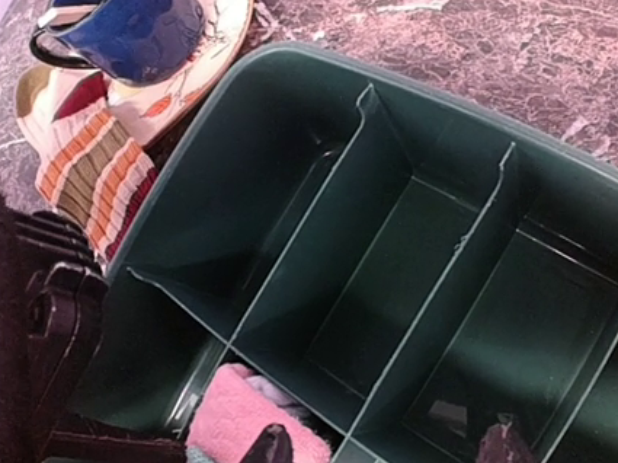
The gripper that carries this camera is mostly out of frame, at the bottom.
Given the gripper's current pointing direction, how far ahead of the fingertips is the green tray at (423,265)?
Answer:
15.1 centimetres.
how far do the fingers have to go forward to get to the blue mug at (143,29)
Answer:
25.7 centimetres.
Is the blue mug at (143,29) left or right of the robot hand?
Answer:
Left.
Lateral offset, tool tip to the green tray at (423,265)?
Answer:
Right: 1.7 centimetres.
